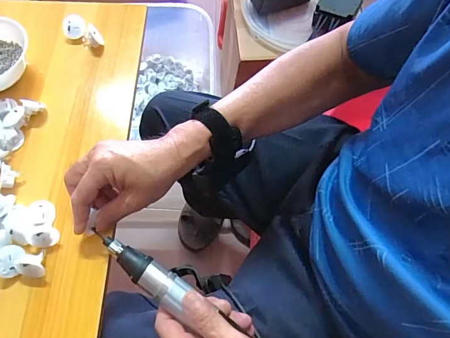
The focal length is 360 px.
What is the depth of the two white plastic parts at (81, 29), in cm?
54.1
